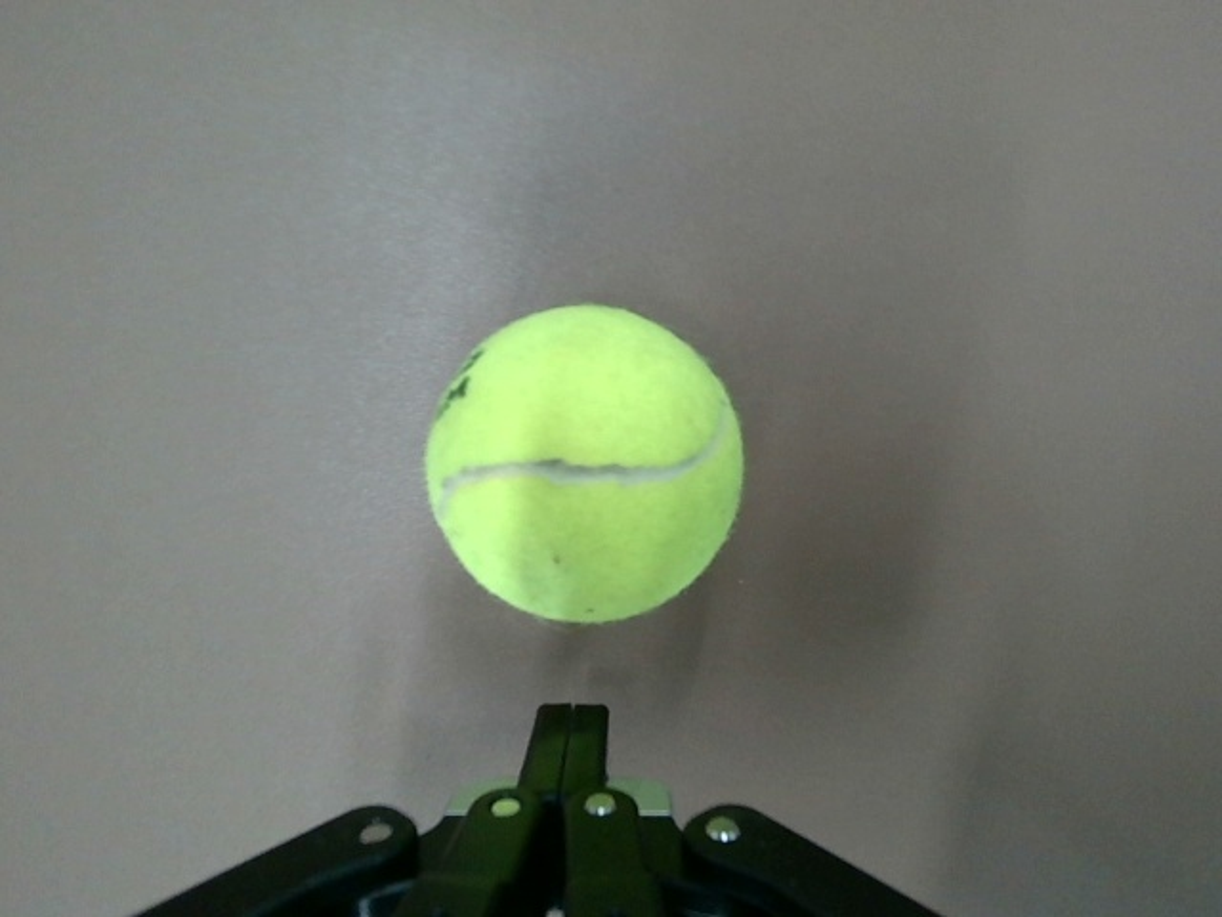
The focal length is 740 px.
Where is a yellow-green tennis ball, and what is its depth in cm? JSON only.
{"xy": [583, 459], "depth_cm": 12.7}
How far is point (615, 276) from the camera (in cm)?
18.0
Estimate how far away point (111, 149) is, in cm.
17.1
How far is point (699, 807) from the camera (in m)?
0.196
